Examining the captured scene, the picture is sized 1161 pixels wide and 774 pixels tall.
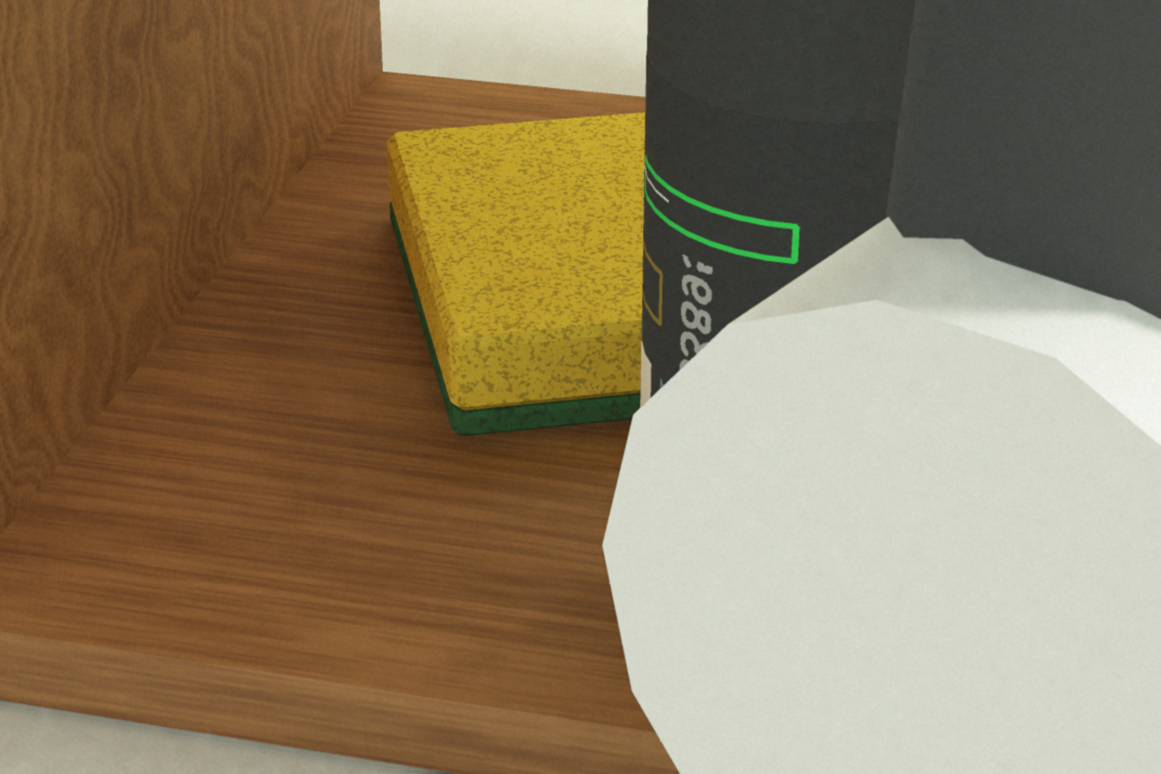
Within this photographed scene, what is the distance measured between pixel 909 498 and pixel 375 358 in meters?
0.307

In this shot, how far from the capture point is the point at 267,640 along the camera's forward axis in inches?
17.67

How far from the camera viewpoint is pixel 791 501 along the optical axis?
0.259m

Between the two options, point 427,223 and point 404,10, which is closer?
point 427,223

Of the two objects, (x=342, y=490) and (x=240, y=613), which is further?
(x=342, y=490)

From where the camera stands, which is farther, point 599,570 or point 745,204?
point 599,570

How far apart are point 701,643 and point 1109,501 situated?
0.062m

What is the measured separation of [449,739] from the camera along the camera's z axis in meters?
0.438

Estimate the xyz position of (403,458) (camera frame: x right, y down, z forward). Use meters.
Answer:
(-0.038, 0.015, 0.506)

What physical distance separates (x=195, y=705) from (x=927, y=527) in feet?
0.766

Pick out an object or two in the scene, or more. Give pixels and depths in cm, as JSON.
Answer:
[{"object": "sponge", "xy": [526, 266], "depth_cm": 53.0}]

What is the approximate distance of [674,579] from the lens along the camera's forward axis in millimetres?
276

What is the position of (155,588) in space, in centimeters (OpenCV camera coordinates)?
(-8.4, 4.0, 46.4)

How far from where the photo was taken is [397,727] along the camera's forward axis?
43.9cm

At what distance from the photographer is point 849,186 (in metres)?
0.383

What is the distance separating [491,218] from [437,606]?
0.125m

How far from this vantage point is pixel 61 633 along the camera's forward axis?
17.74 inches

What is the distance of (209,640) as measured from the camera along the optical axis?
44.9cm
